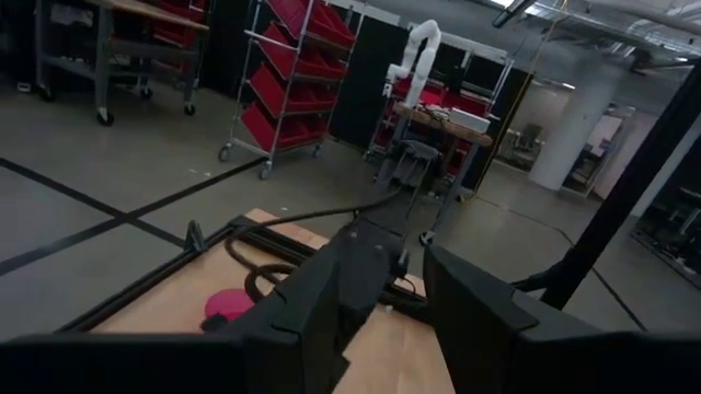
**Question:** So how far away from us is the spot at pixel (x=645, y=254) in this picture in m? Just the number.
**Answer:** 5.01

**Question:** How far away from the viewer does the spot at pixel (x=406, y=116) sit in m? Just the number.
**Answer:** 2.56

**Question:** How far do you reckon the spot at pixel (x=572, y=31) is from the spot at pixel (x=618, y=82) in m? Just the number.
**Answer:** 1.03

**Question:** Work out how far the spot at pixel (x=572, y=31) is from the camera's viewpoint. I need it in m. Just the number.
**Answer:** 4.75

**Question:** Distance of the spot at pixel (x=428, y=93) from the lens in m? Just the number.
**Answer:** 3.66

**Question:** What is the Euclidean distance between the spot at pixel (x=560, y=169) and the spot at pixel (x=645, y=254) in m? Just the number.
**Answer:** 1.65

**Question:** How much distance separates the camera from the spot at pixel (x=613, y=286) in m? Just the number.
**Answer:** 3.51

**Question:** Tell me how far into the scene the spot at pixel (x=618, y=82) sits, measured from the camera. I need it in m. Just the number.
**Answer:** 4.98

